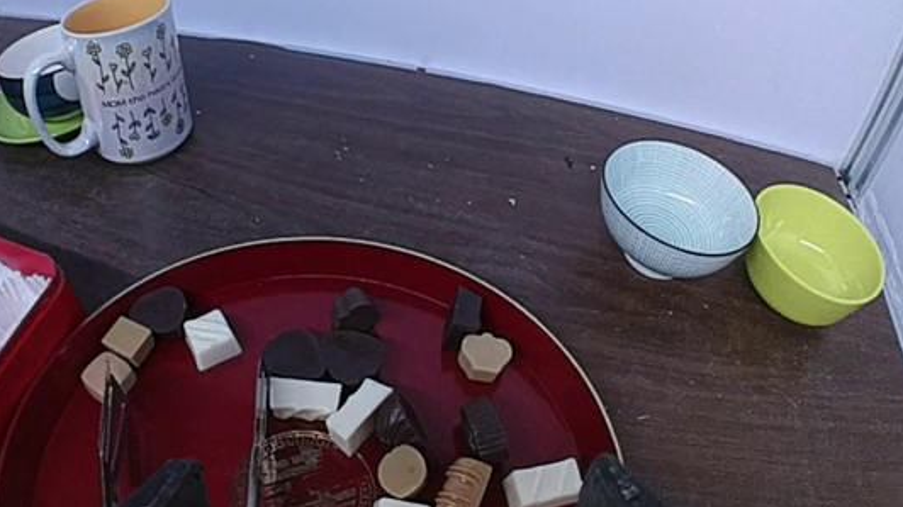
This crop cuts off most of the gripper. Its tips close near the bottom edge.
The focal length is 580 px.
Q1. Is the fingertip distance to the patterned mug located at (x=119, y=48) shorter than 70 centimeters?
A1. yes

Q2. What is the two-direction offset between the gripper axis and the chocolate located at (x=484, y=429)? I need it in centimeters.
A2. It's 4.6 centimeters right and 12.0 centimeters down.

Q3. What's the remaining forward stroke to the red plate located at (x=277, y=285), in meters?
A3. That'd be 0.225 meters.

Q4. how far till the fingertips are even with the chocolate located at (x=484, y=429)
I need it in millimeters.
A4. About 122 millimeters along the axis.

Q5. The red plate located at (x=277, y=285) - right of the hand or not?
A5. no

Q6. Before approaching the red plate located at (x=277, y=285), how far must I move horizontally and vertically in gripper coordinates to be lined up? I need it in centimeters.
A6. You'd move 6.5 centimeters left and 10.7 centimeters down.

